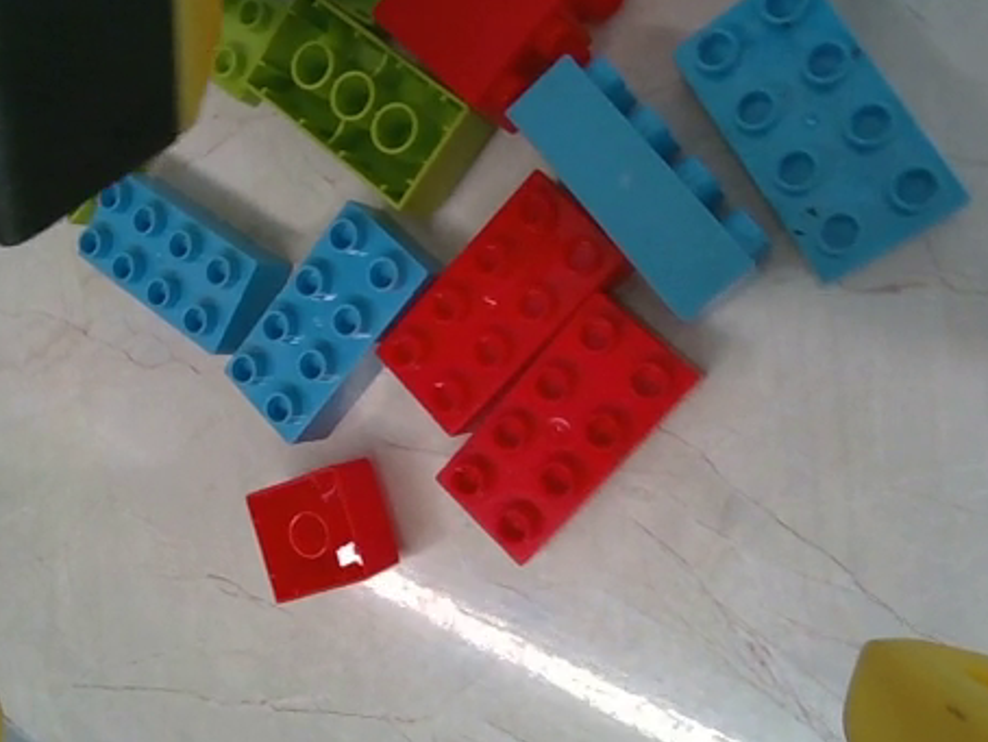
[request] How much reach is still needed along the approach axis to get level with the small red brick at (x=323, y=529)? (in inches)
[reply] 4.8 in
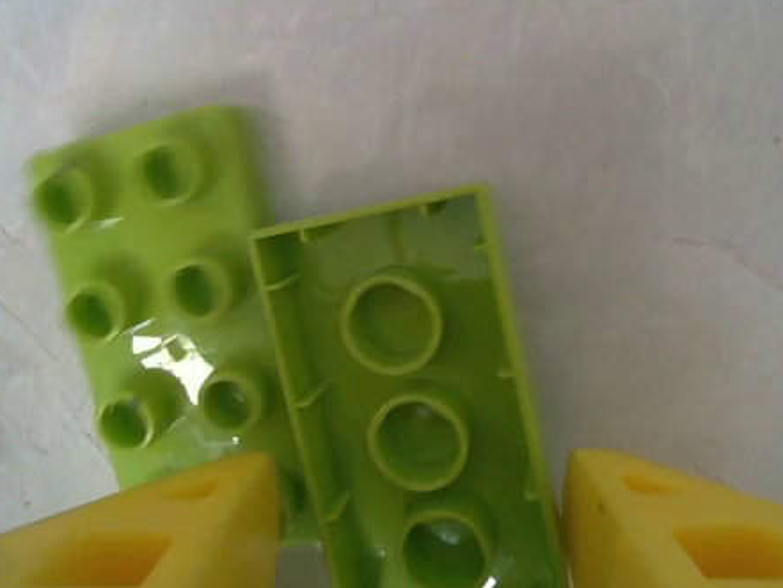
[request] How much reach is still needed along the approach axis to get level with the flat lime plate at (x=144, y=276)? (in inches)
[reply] 0.7 in
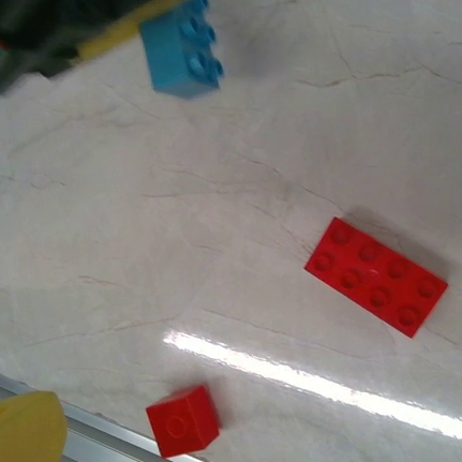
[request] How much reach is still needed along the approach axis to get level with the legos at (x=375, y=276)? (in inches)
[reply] 4.4 in
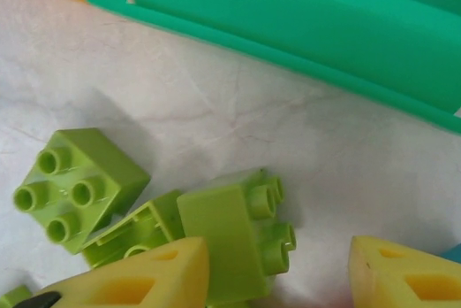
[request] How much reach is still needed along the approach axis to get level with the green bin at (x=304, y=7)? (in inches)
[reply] 0.4 in
